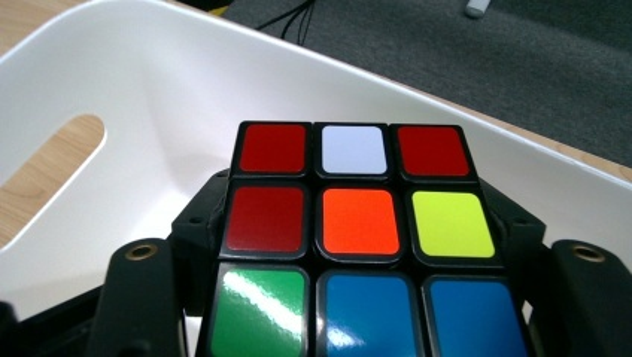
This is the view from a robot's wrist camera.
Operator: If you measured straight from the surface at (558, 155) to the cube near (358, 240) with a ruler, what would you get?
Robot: 8.0 centimeters
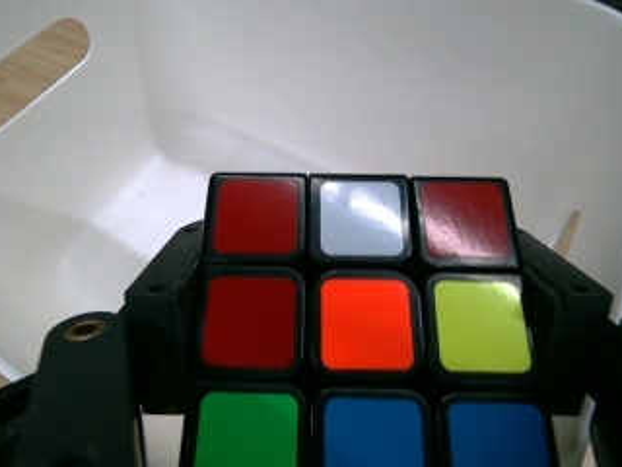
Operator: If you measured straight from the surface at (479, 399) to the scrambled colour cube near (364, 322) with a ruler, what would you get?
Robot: 2.2 centimeters
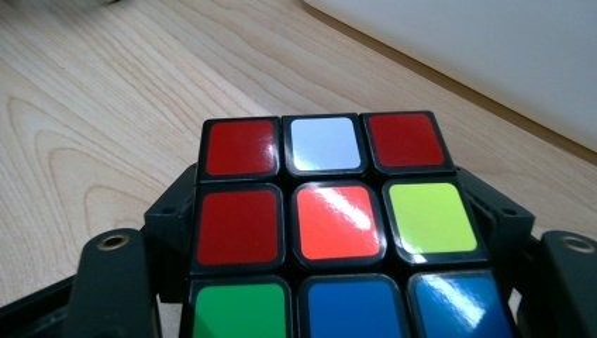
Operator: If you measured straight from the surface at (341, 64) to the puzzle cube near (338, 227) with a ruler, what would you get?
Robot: 13.4 centimeters
